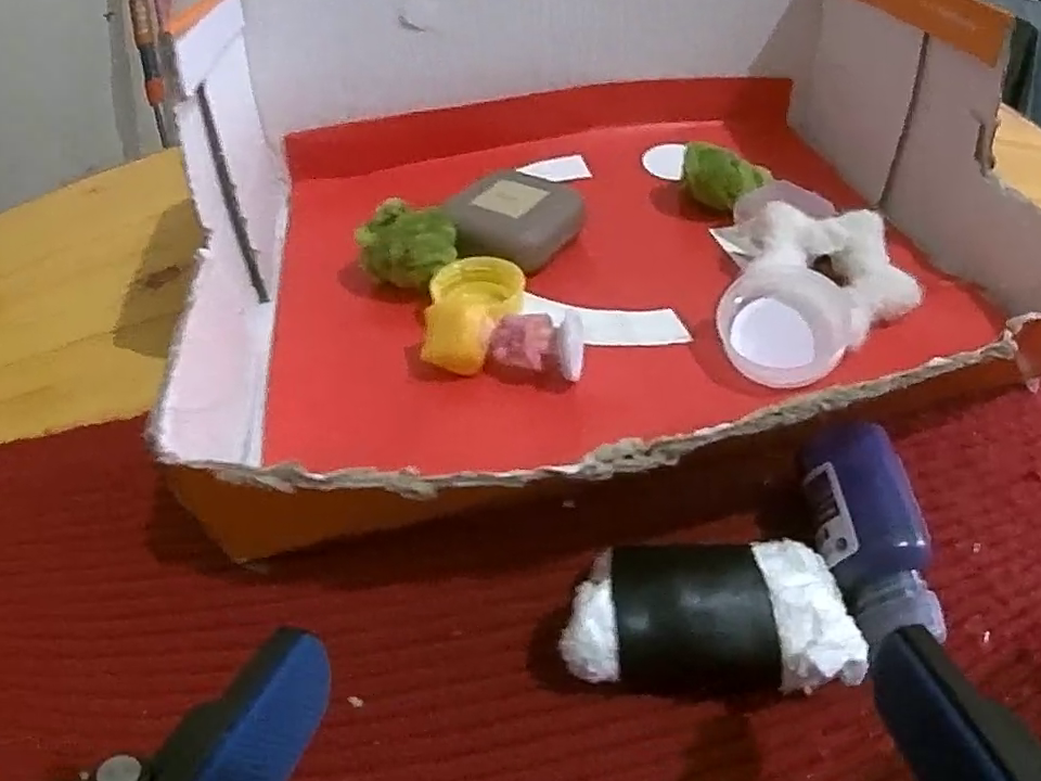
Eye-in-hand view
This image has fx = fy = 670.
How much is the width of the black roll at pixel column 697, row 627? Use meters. 0.033 m
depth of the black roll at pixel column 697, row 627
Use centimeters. 13.2 cm
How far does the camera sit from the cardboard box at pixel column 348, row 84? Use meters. 0.246 m
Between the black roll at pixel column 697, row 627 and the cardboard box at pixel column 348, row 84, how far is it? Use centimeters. 26.1 cm
